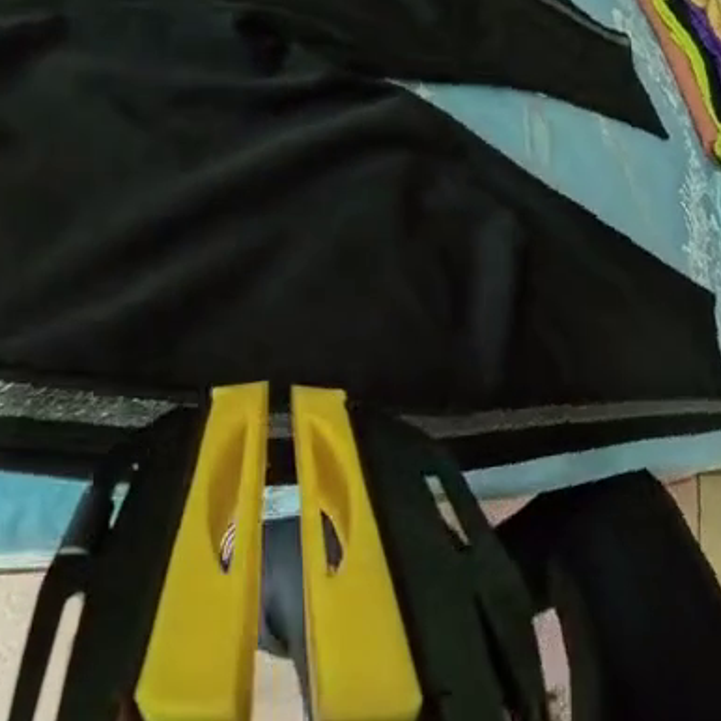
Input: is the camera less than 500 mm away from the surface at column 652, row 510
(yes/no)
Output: Yes
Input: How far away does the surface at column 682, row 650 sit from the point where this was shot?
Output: Roughly 329 mm
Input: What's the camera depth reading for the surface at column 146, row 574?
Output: Roughly 72 mm
